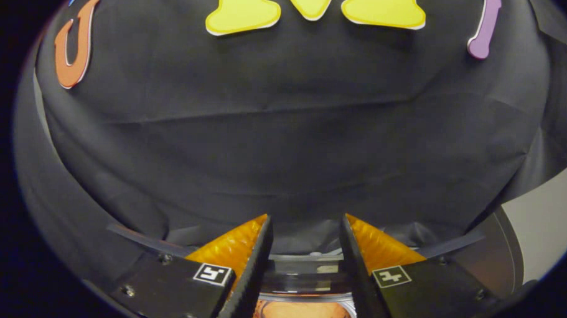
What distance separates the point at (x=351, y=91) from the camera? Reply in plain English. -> 33.0 cm, roughly.
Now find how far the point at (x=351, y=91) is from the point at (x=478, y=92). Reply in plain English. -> Looks like 37.9 cm.
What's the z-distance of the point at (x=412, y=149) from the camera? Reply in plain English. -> The depth is 42.9 cm.
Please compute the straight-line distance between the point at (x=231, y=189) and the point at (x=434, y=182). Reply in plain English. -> 60.1 cm
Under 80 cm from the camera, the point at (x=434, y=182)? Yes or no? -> yes
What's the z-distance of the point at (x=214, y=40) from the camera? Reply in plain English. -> I'd estimate 26.0 cm.
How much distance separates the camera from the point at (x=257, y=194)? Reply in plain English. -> Estimated at 53.3 cm.
